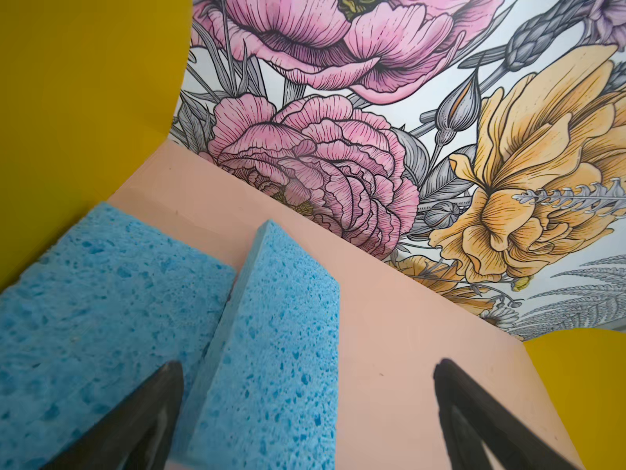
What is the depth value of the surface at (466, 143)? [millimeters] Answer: approximately 322 mm
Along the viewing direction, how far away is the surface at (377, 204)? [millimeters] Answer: approximately 387 mm
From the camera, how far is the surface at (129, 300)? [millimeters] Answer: approximately 116 mm
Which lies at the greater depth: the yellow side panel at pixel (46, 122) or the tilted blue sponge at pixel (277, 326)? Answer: the tilted blue sponge
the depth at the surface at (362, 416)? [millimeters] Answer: approximately 170 mm
